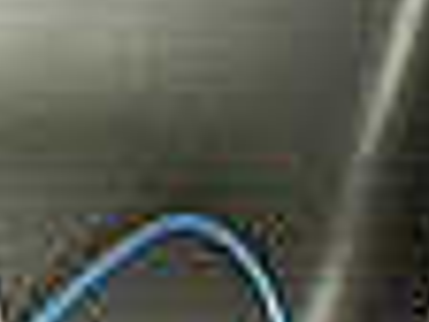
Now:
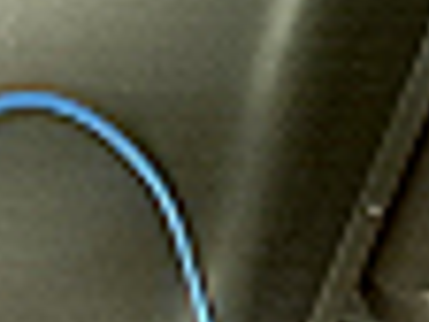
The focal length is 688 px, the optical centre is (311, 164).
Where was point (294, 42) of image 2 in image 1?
[379, 154]
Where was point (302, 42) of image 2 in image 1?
[385, 154]
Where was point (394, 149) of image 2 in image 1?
out of view
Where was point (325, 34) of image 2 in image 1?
[405, 148]
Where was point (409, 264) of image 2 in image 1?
out of view
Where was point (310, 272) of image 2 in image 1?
out of view
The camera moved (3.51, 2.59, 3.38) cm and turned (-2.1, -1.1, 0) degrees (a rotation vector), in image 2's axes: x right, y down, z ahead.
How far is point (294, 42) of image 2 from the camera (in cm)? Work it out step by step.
In image 1: (379, 154)
Lens distortion: small
Corrected for the turn = (379, 154) rotated by (2.1, 1.1, 0) degrees = (392, 129)
Parallax in x = 392 - 294 = 98 px
Pixels from centre = 392 - 311 = 81 px
Depth = (focal length * move right - pixels from centre * move ahead) / parallax = (688 * 3.51 - 81 * 3.38) / 98 = (2414.88 - 273.78) / 98 = 2141.1 / 98 = 21.8 cm
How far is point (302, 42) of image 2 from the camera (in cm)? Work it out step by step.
In image 1: (385, 154)
Lens distortion: small
Corrected for the turn = (385, 154) rotated by (2.1, 1.1, 0) degrees = (398, 129)
Parallax in x = 398 - 302 = 96 px
Pixels from centre = 398 - 311 = 87 px
Depth = (focal length * move right - pixels from centre * move ahead) / parallax = (688 * 3.51 - 87 * 3.38) / 96 = (2414.88 - 294.06) / 96 = 2120.82 / 96 = 22.1 cm
